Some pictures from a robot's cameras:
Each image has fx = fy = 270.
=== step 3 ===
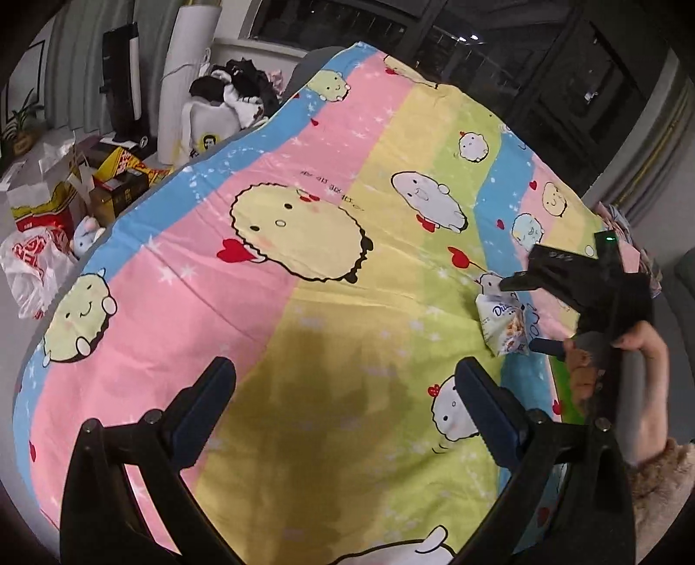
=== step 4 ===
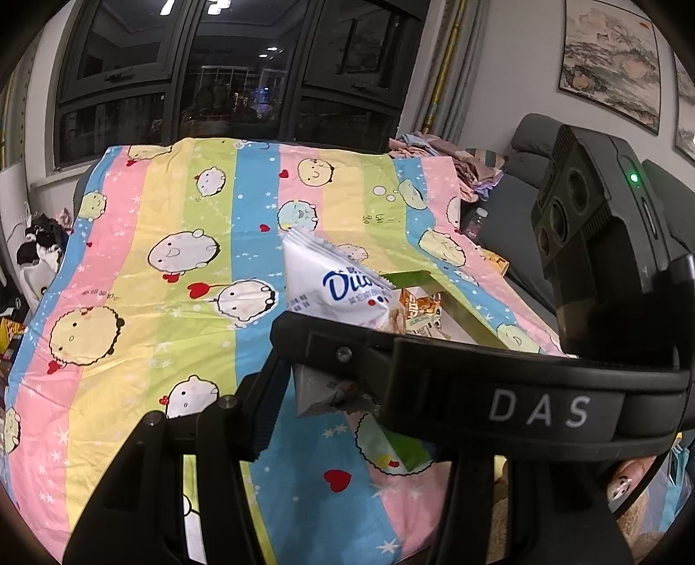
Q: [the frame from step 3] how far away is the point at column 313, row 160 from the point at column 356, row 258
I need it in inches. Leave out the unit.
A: 7.4
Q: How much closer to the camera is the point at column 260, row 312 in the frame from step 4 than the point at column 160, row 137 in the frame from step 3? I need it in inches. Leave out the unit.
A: 12.3
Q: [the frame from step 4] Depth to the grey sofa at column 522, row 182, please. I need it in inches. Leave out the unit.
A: 32.1
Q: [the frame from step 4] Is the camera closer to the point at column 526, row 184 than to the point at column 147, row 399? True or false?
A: false
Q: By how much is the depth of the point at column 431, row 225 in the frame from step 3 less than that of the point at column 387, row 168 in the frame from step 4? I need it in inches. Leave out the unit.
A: 14.8
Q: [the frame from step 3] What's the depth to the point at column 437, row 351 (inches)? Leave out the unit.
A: 9.4
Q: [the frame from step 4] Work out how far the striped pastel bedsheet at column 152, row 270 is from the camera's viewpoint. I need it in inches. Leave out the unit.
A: 16.1
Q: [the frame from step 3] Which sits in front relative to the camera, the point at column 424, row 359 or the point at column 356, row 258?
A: point at column 424, row 359
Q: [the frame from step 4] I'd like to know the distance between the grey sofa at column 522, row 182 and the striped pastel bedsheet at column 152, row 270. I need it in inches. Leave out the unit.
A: 46.4
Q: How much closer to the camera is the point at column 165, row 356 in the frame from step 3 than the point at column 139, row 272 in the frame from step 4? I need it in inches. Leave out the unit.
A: 10.2
